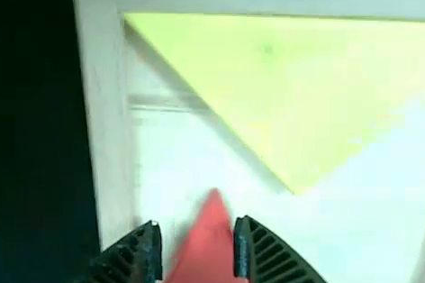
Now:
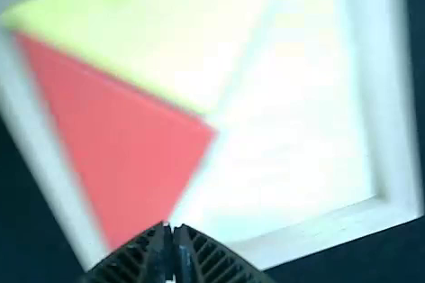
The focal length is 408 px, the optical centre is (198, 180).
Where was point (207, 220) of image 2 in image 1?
hidden
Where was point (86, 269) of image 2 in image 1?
hidden
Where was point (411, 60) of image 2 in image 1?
out of view
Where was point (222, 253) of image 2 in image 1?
on the gripper
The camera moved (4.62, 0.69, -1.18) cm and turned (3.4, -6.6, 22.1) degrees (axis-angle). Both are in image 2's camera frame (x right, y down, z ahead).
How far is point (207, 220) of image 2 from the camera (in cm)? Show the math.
Match in image 1: hidden, so can't triangulate
Depth by eye ≈ 15.5 cm
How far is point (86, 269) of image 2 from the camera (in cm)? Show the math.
Match in image 1: hidden, so can't triangulate
Depth by eye ≈ 15.9 cm
